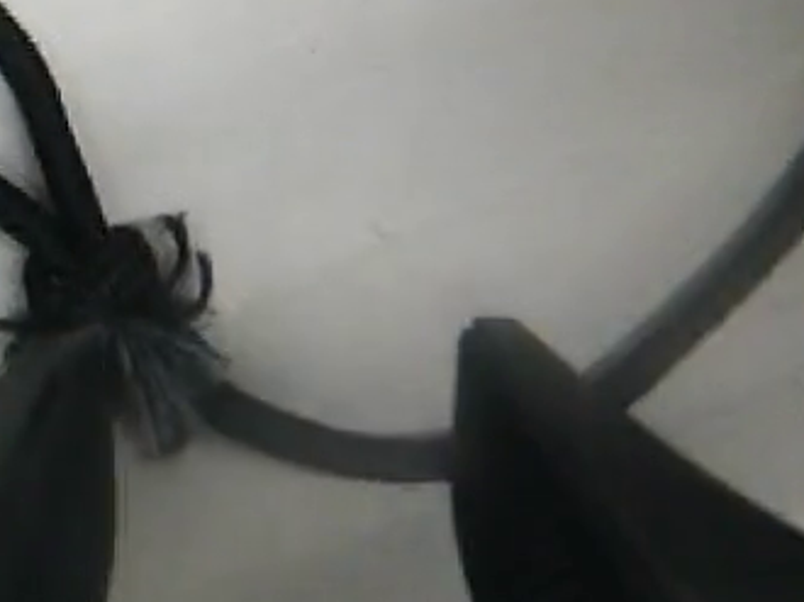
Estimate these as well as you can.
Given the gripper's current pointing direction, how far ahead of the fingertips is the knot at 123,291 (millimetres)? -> Roughly 66 millimetres
